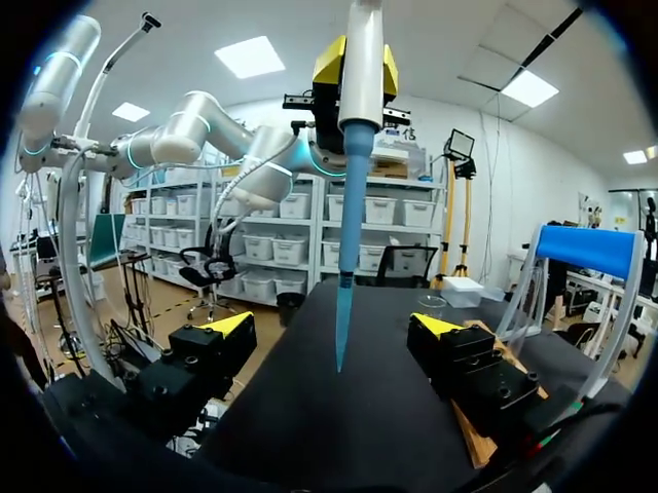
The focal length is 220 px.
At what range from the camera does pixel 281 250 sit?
1.952 metres

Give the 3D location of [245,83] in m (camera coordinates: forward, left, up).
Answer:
(2.022, 1.100, 1.961)

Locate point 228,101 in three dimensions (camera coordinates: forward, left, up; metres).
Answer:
(2.385, 1.505, 2.010)

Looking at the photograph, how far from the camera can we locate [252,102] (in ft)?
8.031

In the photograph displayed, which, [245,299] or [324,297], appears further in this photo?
[245,299]

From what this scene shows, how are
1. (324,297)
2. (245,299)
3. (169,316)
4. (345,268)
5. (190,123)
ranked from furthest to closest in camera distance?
(245,299) → (169,316) → (324,297) → (190,123) → (345,268)

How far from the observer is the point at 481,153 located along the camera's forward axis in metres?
2.112

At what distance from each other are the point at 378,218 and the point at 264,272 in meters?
1.342

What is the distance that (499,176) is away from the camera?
210.2cm

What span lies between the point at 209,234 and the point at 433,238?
233.4 cm

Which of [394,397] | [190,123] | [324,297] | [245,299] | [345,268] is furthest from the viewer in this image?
[245,299]

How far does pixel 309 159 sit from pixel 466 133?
273.3 cm

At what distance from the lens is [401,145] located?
225.5cm

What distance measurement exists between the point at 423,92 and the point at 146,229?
416.7cm

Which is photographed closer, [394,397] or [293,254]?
[394,397]

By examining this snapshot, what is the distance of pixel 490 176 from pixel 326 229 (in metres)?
2.177

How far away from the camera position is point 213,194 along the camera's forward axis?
2.087 m

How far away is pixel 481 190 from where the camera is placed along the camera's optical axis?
2.156 meters

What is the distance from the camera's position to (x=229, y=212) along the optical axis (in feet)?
6.589

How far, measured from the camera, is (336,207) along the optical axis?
1909mm

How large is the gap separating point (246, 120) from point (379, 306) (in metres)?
2.952

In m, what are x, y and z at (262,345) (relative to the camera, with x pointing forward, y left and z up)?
(1.487, 0.550, -0.820)

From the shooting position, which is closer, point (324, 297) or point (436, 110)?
point (324, 297)
